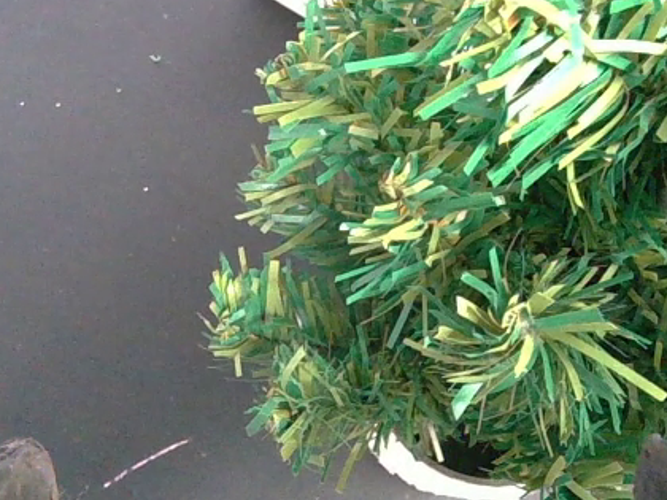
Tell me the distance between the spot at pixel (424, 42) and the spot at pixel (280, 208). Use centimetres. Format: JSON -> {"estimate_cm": 7}
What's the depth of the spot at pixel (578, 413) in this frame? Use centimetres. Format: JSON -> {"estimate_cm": 11}
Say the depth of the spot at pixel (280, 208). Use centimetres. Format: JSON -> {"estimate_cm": 17}
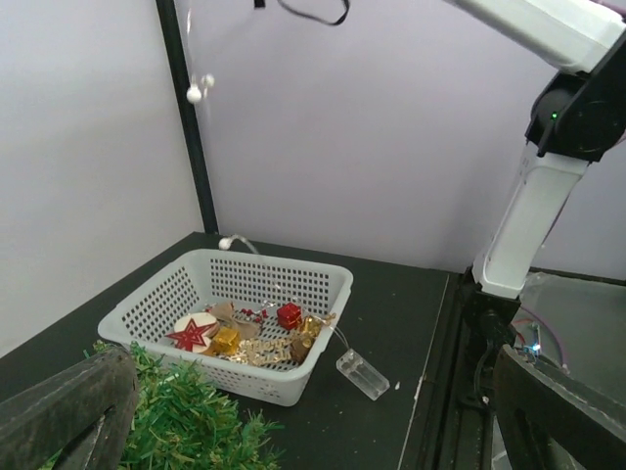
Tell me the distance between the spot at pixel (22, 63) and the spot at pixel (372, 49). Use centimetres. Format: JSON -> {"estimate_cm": 63}
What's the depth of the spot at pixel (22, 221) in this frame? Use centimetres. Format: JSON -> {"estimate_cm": 68}
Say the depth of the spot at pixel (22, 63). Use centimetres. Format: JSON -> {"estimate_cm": 64}
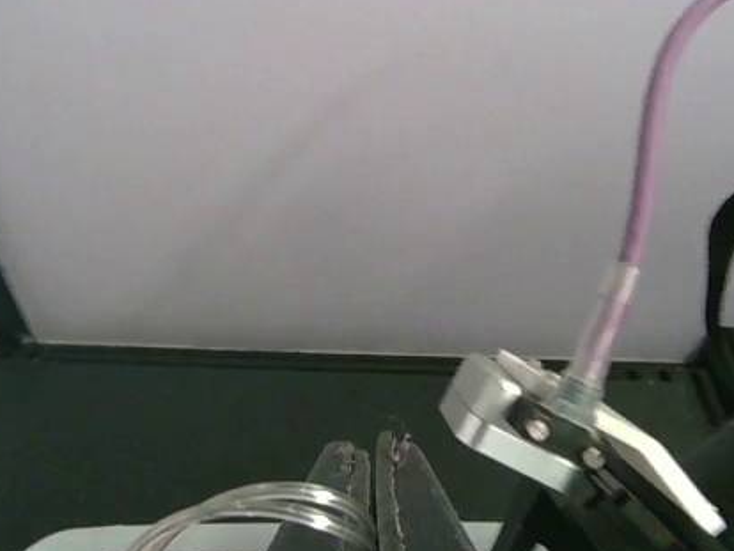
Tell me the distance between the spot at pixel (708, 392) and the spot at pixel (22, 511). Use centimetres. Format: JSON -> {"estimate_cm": 61}
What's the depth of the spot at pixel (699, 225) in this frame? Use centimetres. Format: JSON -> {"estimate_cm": 61}
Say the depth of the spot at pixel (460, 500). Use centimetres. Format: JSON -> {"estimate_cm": 56}
